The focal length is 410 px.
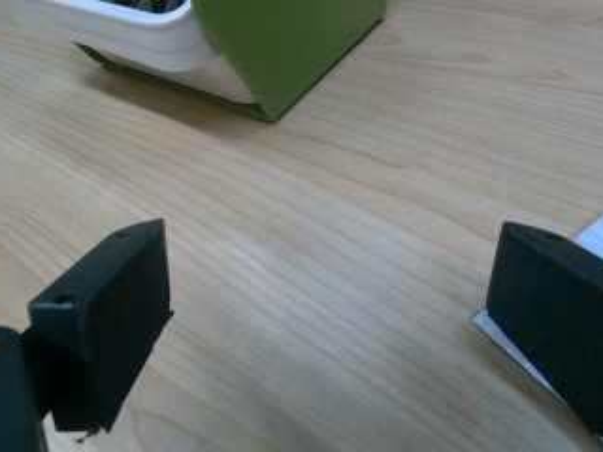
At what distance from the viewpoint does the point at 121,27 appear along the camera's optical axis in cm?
14.3

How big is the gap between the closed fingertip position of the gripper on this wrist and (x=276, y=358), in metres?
0.037

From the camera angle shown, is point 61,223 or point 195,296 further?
point 61,223

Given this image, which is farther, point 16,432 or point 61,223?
point 61,223

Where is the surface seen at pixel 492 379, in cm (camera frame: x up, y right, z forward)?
(-4.2, 5.3, 11.4)

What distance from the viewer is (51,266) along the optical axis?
0.153 m

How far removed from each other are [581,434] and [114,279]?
0.382ft

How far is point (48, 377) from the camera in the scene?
62 millimetres

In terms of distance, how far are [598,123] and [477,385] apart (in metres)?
0.131

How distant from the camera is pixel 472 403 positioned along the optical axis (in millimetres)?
111

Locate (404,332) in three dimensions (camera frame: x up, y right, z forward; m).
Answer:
(-0.032, 0.031, 0.125)

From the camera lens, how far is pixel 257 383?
0.119 meters

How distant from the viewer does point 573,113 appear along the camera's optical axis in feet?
0.593

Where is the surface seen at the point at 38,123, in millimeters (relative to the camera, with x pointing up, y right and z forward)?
(56, -142, 215)

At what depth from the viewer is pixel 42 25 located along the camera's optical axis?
17.6 cm

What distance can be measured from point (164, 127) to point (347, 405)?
15.6 centimetres

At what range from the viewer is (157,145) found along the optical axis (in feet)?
0.633

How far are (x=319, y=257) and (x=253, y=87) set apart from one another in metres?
0.077

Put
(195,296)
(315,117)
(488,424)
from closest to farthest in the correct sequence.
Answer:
(488,424) → (195,296) → (315,117)

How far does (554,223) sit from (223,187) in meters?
0.125

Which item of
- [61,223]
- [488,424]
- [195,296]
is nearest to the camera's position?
[488,424]

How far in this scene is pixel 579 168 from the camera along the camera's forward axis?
0.526 ft

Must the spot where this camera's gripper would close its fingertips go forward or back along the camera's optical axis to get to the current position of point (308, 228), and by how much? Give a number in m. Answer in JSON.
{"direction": "forward", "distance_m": 0.041}

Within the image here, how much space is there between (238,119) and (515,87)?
0.133 meters

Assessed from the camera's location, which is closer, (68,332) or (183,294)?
(68,332)

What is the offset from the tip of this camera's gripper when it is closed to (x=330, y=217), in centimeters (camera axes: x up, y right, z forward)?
(1.0, 0.6, 4.3)

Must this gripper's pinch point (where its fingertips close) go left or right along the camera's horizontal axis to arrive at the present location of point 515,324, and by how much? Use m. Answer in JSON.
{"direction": "right", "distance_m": 0.040}
